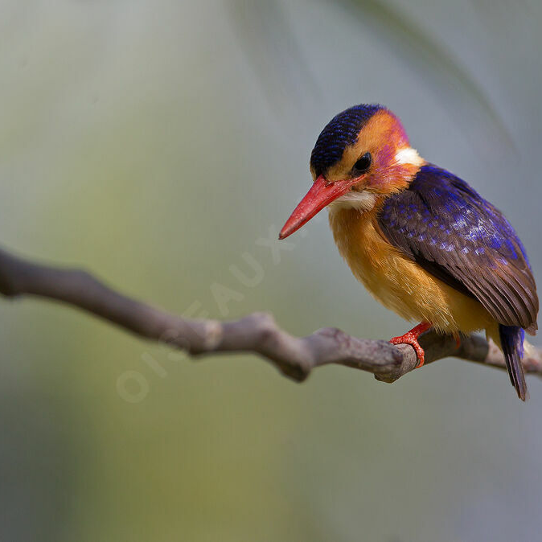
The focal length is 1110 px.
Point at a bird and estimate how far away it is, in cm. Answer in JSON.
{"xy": [420, 237], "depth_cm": 31.4}
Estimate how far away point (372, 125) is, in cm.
31.6
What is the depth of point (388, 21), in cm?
22.7
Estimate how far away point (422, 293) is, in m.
0.311
